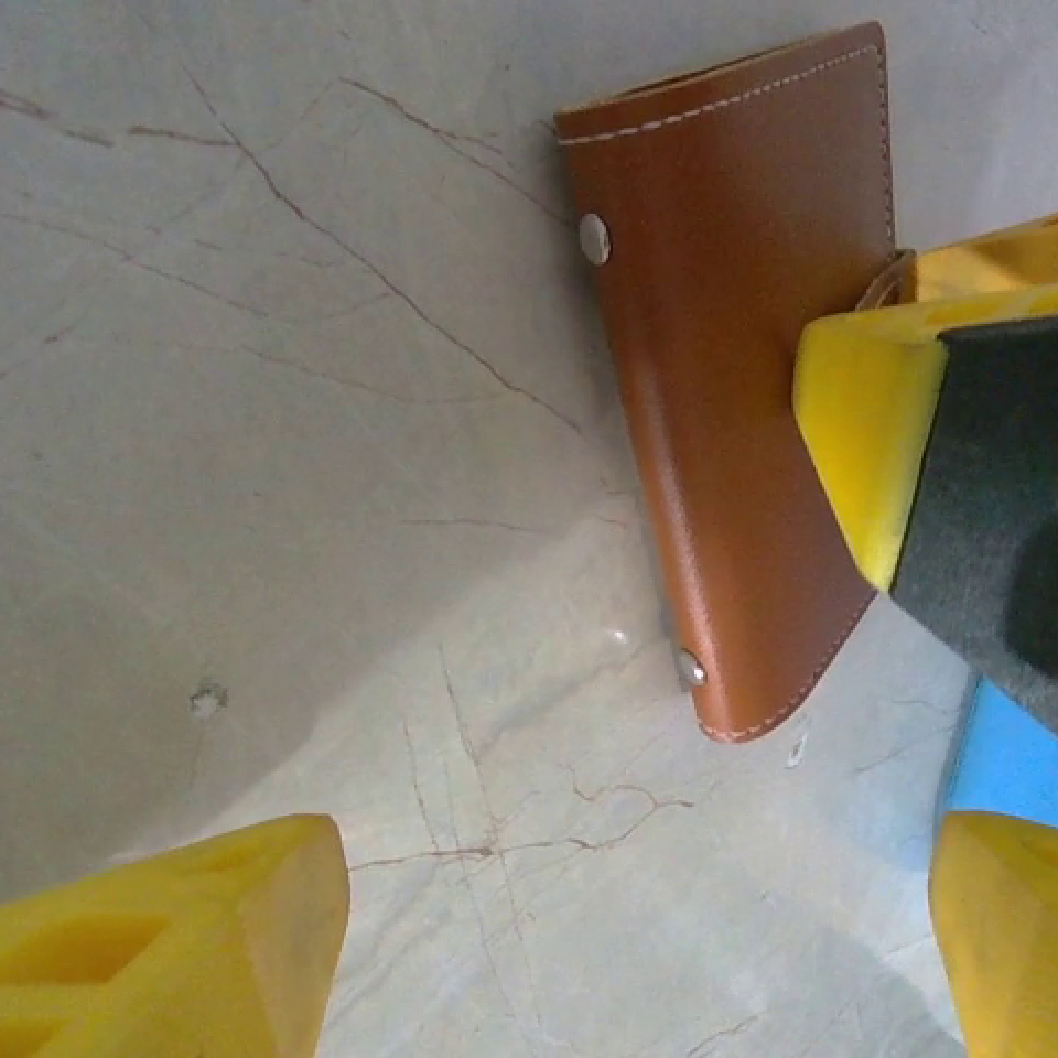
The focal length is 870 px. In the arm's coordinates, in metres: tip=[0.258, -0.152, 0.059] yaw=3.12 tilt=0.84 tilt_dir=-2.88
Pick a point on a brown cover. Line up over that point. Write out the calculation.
Brown cover: pixel (737, 177)
Spot straight below the gripper: (410, 734)
Offset right in the image ≈ 0.043 m
Offset up in the image ≈ 0.075 m
Image right, in the arm's axes = (cos(yaw), sin(yaw)) = (cos(3.12), sin(3.12)) = (-1.000, 0.022)
Image up, in the arm's axes = (-sin(yaw), cos(yaw)) = (-0.022, -1.000)
Move = offset right · image right + offset up · image up = 0.043 · (-1.000, 0.022) + 0.075 · (-0.022, -1.000) = (-0.045, -0.074) m
Target = tip + move = (0.258, -0.152) + (-0.045, -0.074) = (0.213, -0.226) m
Distance to move = √((-0.045)² + (-0.074)²) = 0.087 m
Already lined up (within 0.02 m)? 0.087 ≥ 0.02, so no
